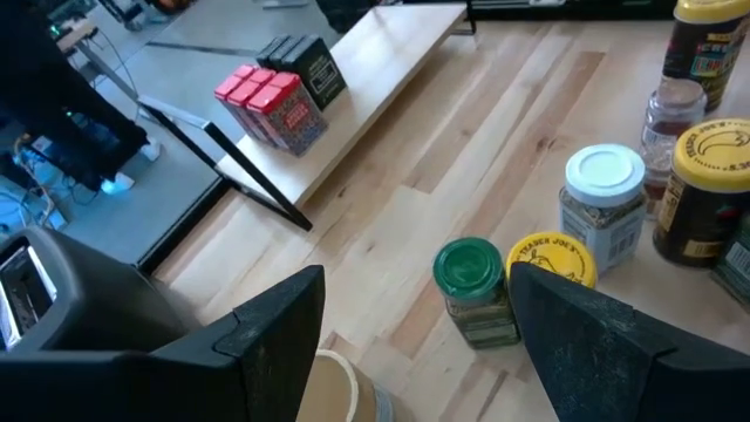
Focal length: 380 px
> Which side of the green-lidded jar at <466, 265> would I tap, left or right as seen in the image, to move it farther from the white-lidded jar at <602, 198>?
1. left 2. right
2.
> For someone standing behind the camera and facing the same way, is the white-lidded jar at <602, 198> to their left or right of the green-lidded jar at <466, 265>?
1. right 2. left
1.
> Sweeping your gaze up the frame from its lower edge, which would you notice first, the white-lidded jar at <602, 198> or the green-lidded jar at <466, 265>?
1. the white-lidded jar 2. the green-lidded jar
2.
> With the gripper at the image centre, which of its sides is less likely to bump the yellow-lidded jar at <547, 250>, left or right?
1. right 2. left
2.
